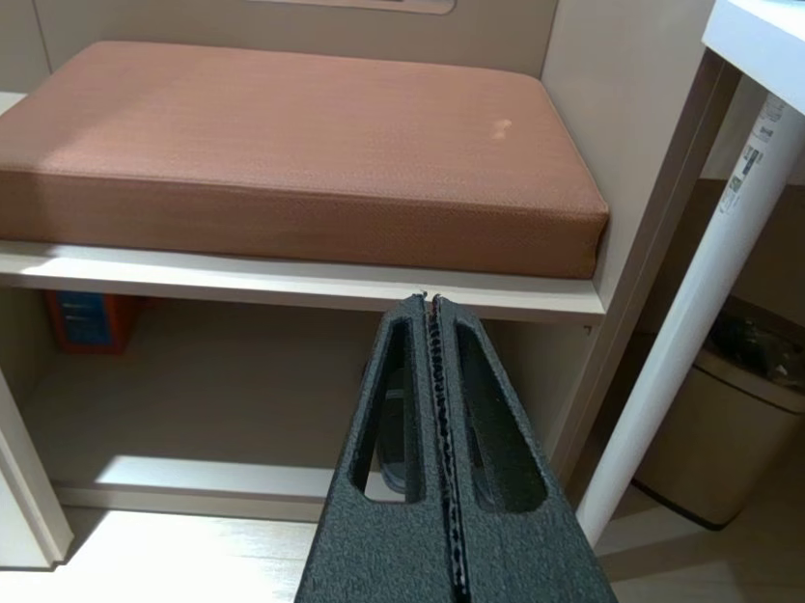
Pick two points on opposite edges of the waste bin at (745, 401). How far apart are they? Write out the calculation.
True size ≈ 32.3 cm
Opposite edges: (686, 515), (788, 321)
Apparent size = √((788 - 686)² + (515 - 321)²) = 219 px
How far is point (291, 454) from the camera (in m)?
0.933
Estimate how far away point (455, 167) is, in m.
0.673
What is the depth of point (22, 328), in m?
0.936
